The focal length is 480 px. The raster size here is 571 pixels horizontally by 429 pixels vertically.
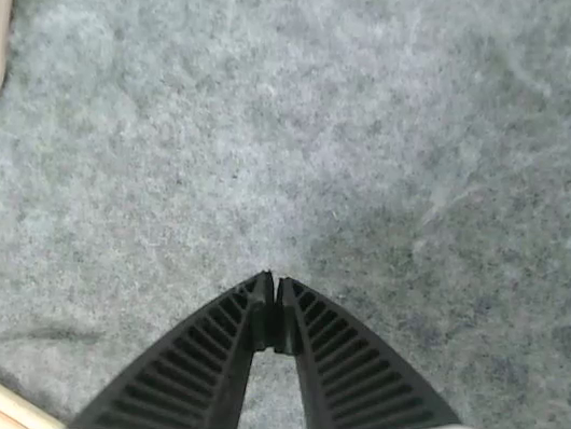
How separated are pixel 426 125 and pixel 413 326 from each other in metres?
0.06

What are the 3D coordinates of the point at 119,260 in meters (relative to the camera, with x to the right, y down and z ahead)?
(-0.054, 0.015, 0.163)

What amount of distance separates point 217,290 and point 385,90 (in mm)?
83

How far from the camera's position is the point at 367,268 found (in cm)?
14.8

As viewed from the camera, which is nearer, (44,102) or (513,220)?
(513,220)

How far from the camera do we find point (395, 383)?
90 mm

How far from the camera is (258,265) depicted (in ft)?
0.51

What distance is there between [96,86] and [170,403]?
4.80 inches

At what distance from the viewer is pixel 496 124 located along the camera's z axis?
5.75 inches

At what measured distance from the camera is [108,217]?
0.17 m

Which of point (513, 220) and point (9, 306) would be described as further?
point (9, 306)

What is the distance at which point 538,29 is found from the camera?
147 millimetres

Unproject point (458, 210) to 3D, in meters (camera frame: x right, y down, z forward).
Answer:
(0.052, -0.001, 0.145)

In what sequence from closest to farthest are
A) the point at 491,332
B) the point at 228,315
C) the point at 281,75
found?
the point at 228,315 < the point at 491,332 < the point at 281,75

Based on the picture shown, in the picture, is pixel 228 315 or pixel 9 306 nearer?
pixel 228 315

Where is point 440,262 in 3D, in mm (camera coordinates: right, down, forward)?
(47, 14, 144)

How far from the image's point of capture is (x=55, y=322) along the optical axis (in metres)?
0.16

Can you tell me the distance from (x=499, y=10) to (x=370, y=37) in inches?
1.62

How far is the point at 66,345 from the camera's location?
0.528 feet

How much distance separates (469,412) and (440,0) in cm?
12.7

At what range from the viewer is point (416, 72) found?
6.01 inches

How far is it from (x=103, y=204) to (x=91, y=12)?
69 millimetres

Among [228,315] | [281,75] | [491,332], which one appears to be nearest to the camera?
[228,315]
